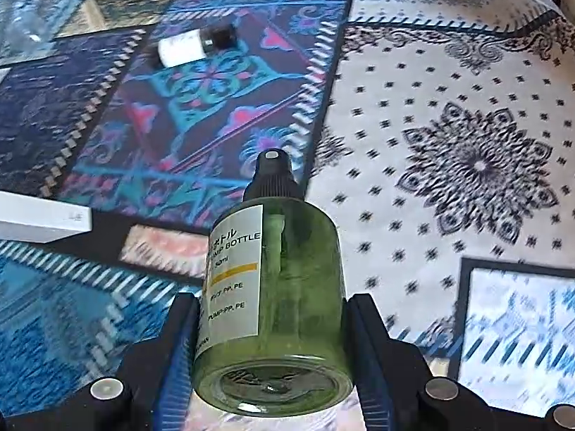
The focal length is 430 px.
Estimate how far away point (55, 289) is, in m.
0.271
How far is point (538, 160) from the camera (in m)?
0.235
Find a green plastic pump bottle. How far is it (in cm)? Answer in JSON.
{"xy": [273, 290], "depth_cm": 9.6}
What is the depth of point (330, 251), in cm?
11.0
